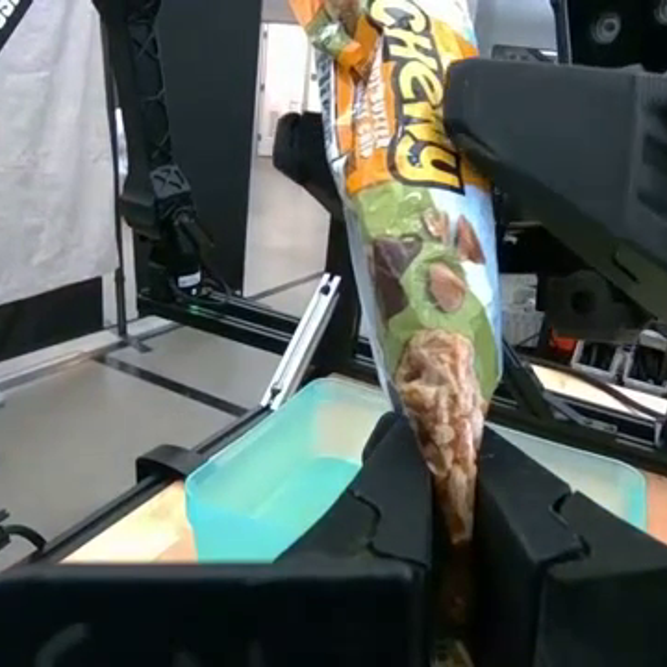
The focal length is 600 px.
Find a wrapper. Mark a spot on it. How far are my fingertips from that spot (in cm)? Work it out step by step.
Where the fingertips would meet: pixel (437, 438), depth ≈ 10.9 cm
Wrapper: pixel (390, 43), depth ≈ 10.7 cm
Ahead = object depth − fingertip depth = 10.7 − 10.9 = -0.2 cm
Right of the fingertips ≈ -0.9 cm
Down from the fingertips ≈ -7.1 cm
Total distance = √(ahead² + right² + down²) = √((-0.2)² + (-0.9)² + (-7.1)²) = 7.2 cm
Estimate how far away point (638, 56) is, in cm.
16.6
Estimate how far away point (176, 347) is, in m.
2.705
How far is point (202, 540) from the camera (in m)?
0.338
